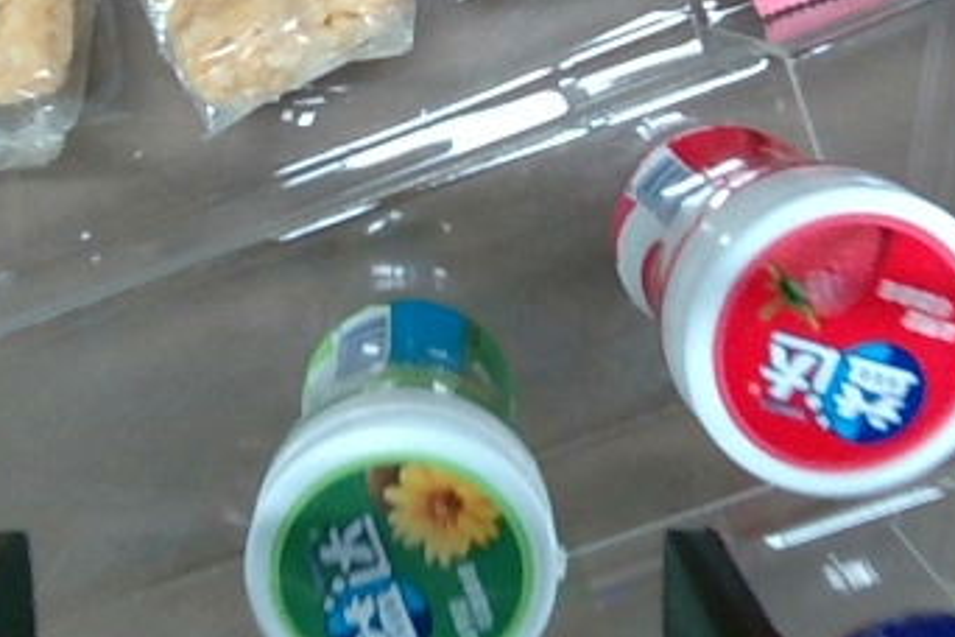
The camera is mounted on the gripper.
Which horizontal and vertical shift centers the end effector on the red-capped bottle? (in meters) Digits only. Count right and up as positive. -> [0.076, 0.024]
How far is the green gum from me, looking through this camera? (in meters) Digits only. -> 0.185
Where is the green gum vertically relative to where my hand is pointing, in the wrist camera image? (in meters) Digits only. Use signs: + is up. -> -0.017
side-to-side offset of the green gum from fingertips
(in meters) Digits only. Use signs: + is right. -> 0.005
